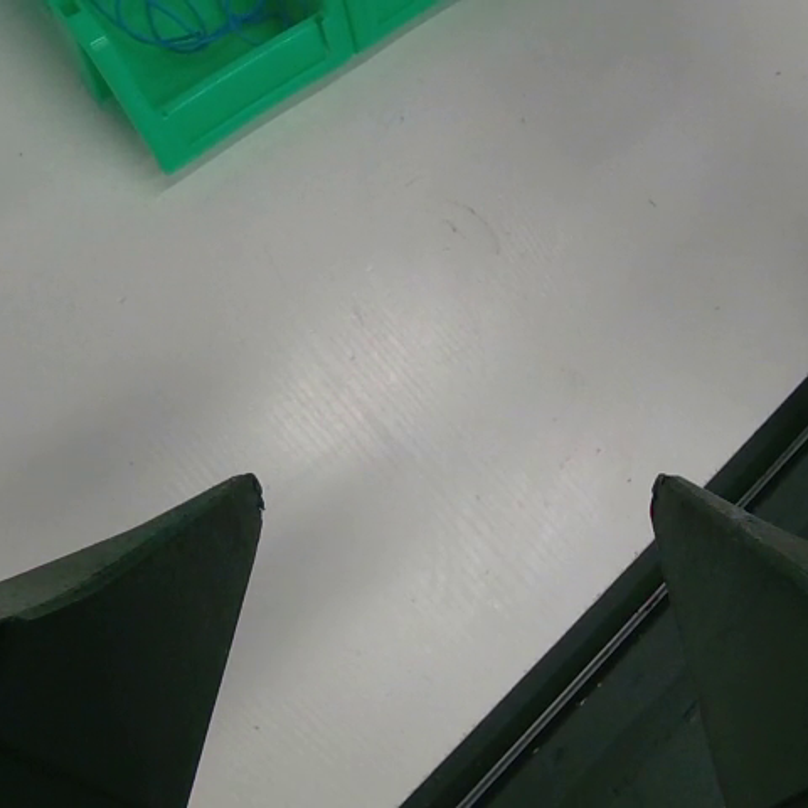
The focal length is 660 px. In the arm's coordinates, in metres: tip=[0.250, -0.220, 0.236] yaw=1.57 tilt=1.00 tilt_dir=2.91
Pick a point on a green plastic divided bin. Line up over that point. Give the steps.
Green plastic divided bin: at (186, 100)
Where the gripper would land: (322, 475)
Gap right in the image ≈ -0.073 m
Gap up in the image ≈ 0.174 m
Image right, in the arm's axes = (cos(yaw), sin(yaw)) = (cos(1.57), sin(1.57)) = (0.001, 1.000)
Image up, in the arm's axes = (-sin(yaw), cos(yaw)) = (-1.000, 0.001)
Move = gap right * image right + gap up * image up = -0.073 * (0.001, 1.000) + 0.174 * (-1.000, 0.001) = (-0.174, -0.073) m
New position = tip + move = (0.250, -0.220) + (-0.174, -0.073) = (0.076, -0.293) m
Distance to move = sqrt((-0.174)^2 + (-0.073)^2) = 0.189 m
Lined up already (within 0.02 m)? 0.189 >= 0.02, so no
